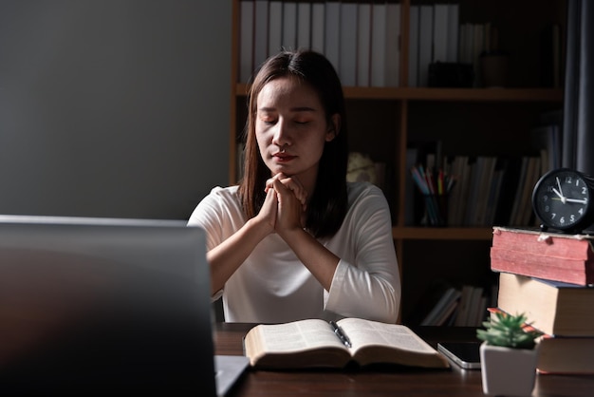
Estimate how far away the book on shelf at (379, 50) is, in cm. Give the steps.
Endpoints: (379, 4), (377, 86)
Actual span ≈ 28.0 cm
Span in pixels = sqrt((379 - 377)^2 + (86 - 4)^2) = 82 px
Focal length ≈ 720 px
Depth = focal length * actual span / span in pixels = 720 * 28.0 / 82 = 245.9 cm
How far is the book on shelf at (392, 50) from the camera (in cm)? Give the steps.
Endpoints: (393, 4), (392, 86)
Actual span ≈ 28.3 cm
Span in pixels = sqrt((393 - 392)^2 + (86 - 4)^2) = 82 px
Depth = focal length * actual span / span in pixels = 720 * 28.3 / 82 = 248.5 cm
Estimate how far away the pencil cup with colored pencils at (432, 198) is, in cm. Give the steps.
Endpoints: (429, 168), (429, 225)
Actual span ≈ 19.5 cm
Span in pixels = 225 - 168 = 57 px
Depth = focal length * actual span / span in pixels = 720 * 19.5 / 57 = 246.3 cm
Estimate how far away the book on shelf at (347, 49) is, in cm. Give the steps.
Endpoints: (348, 3), (347, 86)
Actual span ≈ 28.2 cm
Span in pixels = sqrt((348 - 347)^2 + (86 - 3)^2) = 83 px
Depth = focal length * actual span / span in pixels = 720 * 28.2 / 83 = 244.6 cm
